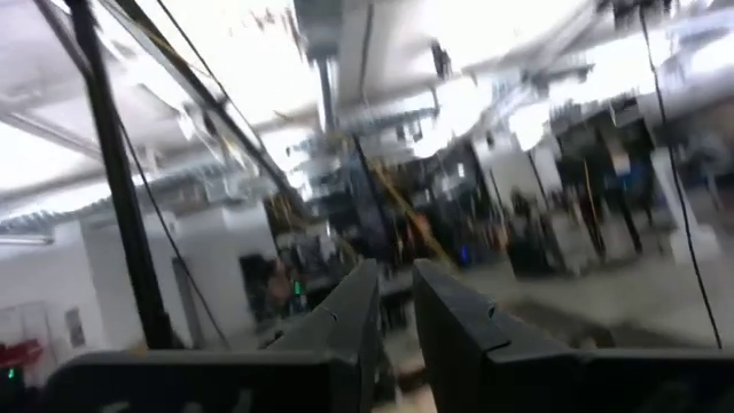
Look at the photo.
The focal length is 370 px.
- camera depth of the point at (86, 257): 3.87 meters
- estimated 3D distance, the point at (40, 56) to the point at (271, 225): 2.62 meters
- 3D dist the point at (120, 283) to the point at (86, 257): 0.46 meters
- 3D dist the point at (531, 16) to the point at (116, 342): 5.08 meters
